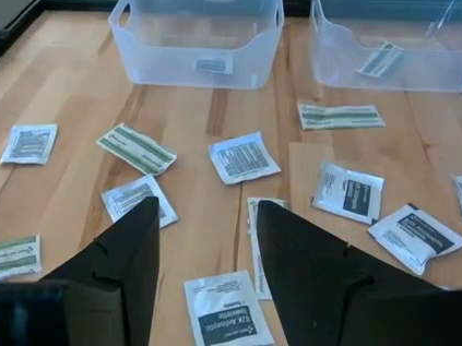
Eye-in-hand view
Prompt: When the square white packet @ x=226, y=317 is pulled away from the green-and-white strip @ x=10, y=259, which side of the square white packet @ x=226, y=317 goes first, left or right?
Options: right | left
Response: right

Prompt: Sweeping a ruler's edge top-to-bottom across the picture, which object does it meet first, the square white packet @ x=226, y=317 or the green-and-white strip?
Options: the square white packet | the green-and-white strip
Response: the green-and-white strip

Prompt: If the green-and-white strip started tipping sideways toward the square white packet @ x=226, y=317, which side of the green-and-white strip, left or right as the camera sees it, would need a brace?
Options: left | right
Response: right

